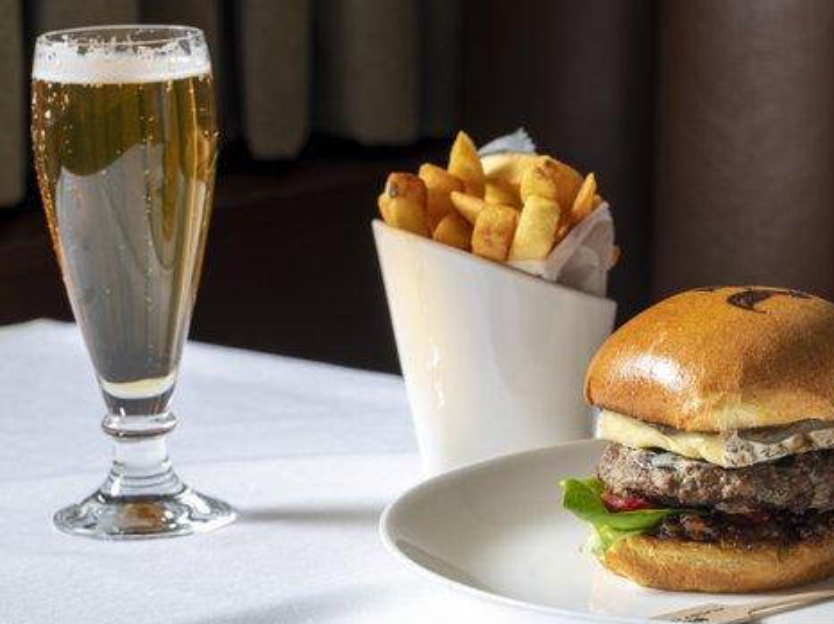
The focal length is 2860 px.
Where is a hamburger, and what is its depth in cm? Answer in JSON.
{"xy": [731, 440], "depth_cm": 101.9}
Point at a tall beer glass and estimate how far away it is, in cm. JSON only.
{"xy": [129, 244], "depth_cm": 110.9}
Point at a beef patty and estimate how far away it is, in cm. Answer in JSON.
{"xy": [736, 483], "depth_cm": 102.9}
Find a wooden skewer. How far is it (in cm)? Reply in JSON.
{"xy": [799, 598], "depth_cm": 99.7}
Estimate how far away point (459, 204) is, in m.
1.157
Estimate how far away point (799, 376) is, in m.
1.024
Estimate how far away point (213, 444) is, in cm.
126.9
